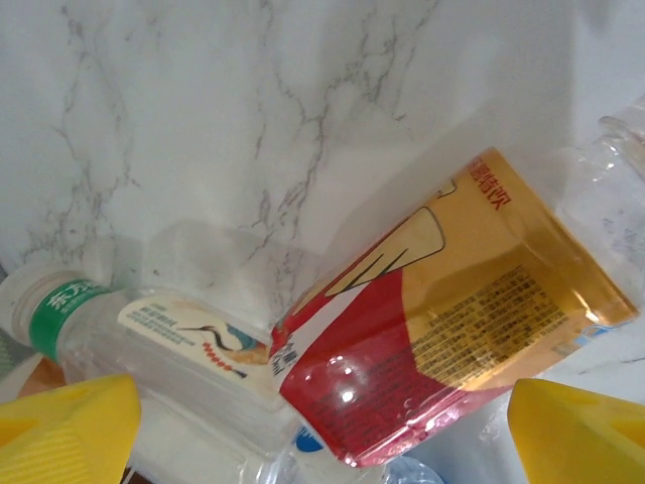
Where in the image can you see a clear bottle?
(152, 323)

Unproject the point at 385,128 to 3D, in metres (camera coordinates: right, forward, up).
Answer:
(0.023, 0.145, 0.043)

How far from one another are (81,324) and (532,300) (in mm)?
173

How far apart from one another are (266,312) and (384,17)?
0.128 meters

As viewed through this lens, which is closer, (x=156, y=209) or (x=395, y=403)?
(x=395, y=403)

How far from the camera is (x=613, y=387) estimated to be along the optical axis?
143 mm

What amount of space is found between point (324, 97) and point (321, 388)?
0.337 ft

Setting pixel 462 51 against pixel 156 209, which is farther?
pixel 156 209

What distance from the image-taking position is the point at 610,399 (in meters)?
0.078

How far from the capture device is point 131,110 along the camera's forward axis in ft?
0.582

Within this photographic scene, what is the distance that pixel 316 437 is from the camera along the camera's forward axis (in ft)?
0.389

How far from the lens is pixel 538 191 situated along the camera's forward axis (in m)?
0.134

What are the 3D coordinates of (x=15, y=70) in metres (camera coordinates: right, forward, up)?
(-0.150, 0.192, 0.086)

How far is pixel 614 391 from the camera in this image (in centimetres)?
14.3

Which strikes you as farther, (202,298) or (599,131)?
(202,298)

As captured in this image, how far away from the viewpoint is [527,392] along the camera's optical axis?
0.283 feet

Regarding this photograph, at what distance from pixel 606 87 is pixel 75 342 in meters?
0.219

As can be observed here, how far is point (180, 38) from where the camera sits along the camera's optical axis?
0.526 ft
